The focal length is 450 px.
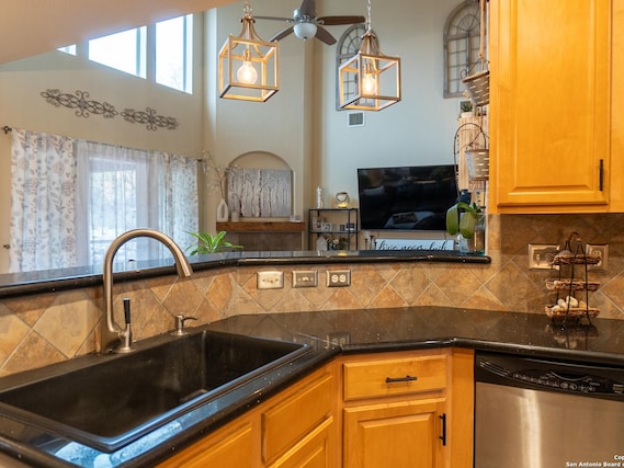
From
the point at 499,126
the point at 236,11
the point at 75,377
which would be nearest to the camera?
the point at 75,377

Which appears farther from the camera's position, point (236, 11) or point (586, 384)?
point (236, 11)

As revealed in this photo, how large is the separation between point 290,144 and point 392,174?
62.6 inches

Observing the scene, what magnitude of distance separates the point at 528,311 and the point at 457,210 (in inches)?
23.4

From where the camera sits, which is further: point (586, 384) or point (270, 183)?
point (270, 183)

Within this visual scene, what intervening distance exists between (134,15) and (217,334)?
2.42 meters

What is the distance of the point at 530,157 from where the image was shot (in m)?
1.72

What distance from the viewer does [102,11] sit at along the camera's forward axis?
112 inches

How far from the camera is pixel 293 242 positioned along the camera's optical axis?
6.75m

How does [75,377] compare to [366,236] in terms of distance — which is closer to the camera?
[75,377]

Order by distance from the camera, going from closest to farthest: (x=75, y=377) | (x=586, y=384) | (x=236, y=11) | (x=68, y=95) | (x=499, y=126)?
1. (x=75, y=377)
2. (x=586, y=384)
3. (x=499, y=126)
4. (x=68, y=95)
5. (x=236, y=11)

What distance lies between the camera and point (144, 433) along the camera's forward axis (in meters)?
0.83

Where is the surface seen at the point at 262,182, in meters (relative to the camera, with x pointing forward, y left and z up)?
(6.78, 0.74, 0.78)

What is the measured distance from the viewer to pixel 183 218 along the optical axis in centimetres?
634

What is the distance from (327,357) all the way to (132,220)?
15.8 ft

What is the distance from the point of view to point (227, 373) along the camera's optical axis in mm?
1530

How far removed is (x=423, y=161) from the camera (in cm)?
645

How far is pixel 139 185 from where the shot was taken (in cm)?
567

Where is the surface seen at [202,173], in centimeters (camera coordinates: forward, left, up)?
(674, 165, 91)

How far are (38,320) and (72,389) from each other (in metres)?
0.20

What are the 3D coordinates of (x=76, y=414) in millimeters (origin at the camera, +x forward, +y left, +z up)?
(1150, 605, -464)

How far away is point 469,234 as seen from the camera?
2.16m

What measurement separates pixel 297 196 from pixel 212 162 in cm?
138
